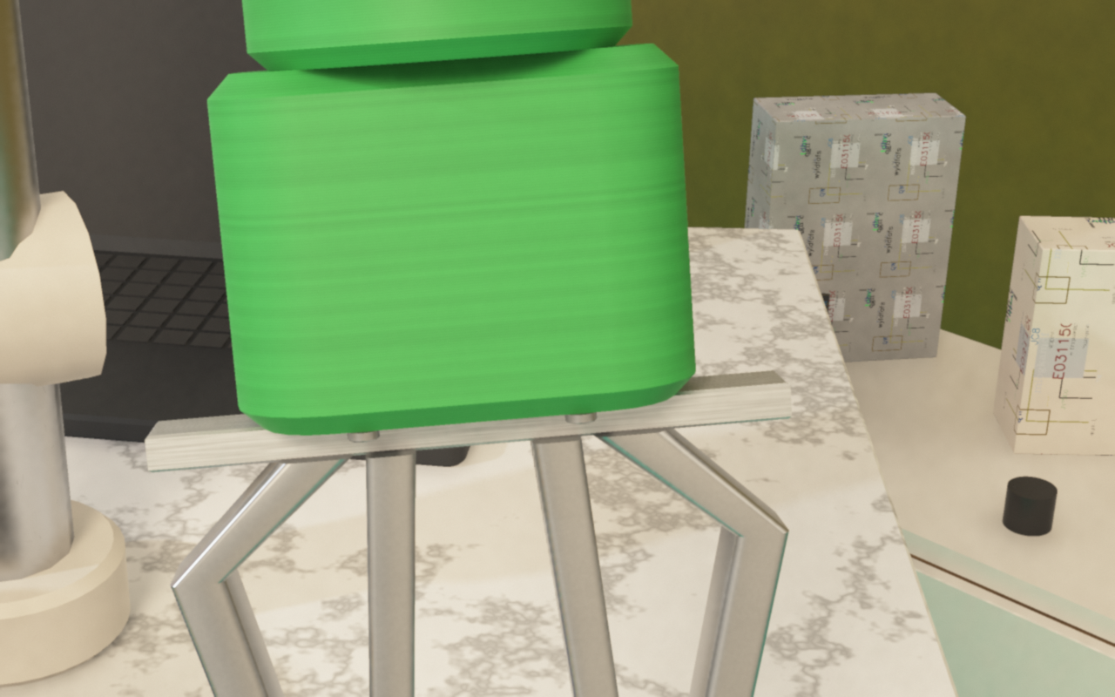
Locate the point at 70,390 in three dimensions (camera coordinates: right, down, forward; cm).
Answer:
(-22.9, 2.0, 85.0)

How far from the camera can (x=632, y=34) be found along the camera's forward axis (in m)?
3.195

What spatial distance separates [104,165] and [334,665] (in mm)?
437

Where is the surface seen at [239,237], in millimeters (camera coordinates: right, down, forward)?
(-48, -17, 275)

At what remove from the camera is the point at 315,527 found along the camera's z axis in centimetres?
76.2

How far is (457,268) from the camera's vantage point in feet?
0.896

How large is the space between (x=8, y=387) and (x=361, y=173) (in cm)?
39.1

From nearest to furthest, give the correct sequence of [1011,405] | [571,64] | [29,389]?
[571,64] < [29,389] < [1011,405]

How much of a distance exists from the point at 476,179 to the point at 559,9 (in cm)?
2.8

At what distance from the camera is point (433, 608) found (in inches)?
27.83

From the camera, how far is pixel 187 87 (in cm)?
99.8

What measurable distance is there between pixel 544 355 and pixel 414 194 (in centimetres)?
3.1

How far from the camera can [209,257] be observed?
39.71 inches

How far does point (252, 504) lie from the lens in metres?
0.289

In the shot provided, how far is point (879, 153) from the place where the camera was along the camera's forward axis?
4.683 feet

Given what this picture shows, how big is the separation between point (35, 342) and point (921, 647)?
1.131 feet

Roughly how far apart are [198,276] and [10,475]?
0.354 metres

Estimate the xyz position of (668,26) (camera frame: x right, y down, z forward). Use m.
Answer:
(0.192, -0.557, 3.132)

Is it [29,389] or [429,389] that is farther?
[29,389]

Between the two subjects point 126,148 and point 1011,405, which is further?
point 1011,405

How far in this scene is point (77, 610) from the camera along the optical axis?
652mm

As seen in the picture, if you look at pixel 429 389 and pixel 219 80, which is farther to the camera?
pixel 219 80

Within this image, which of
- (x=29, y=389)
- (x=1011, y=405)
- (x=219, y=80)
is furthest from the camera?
(x=1011, y=405)
